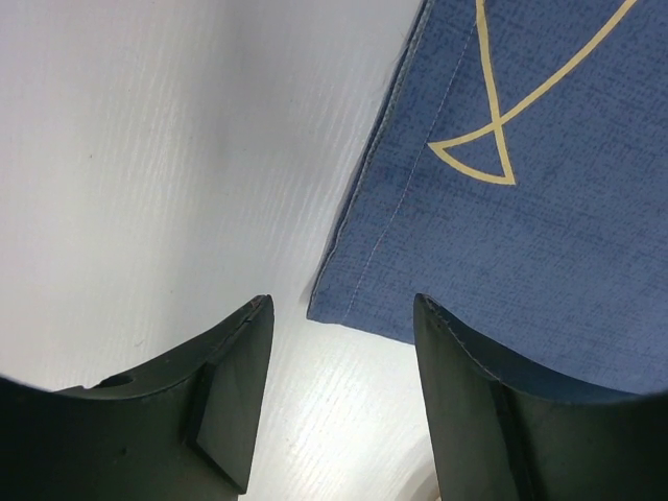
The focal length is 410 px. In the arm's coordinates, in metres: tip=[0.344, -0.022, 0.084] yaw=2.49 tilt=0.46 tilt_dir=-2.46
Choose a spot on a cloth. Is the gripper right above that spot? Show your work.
Cloth: at (523, 209)
Spot straight below the gripper: (328, 235)
Gap right in the picture ~ 0.100 m
Gap up in the picture ~ 0.012 m
Picture right, in the arm's axes = (cos(yaw), sin(yaw)) = (cos(2.49), sin(2.49)) = (-0.795, 0.606)
Picture up, in the arm's axes = (-sin(yaw), cos(yaw)) = (-0.606, -0.795)
Move = gap right * picture right + gap up * picture up = 0.100 * (-0.795, 0.606) + 0.012 * (-0.606, -0.795) = (-0.087, 0.051) m
New position = tip + move = (0.344, -0.022) + (-0.087, 0.051) = (0.257, 0.029) m
Distance to move = sqrt((-0.087)**2 + 0.051**2) = 0.101 m
Lined up (within 0.02 m)? 0.101 >= 0.02, so no
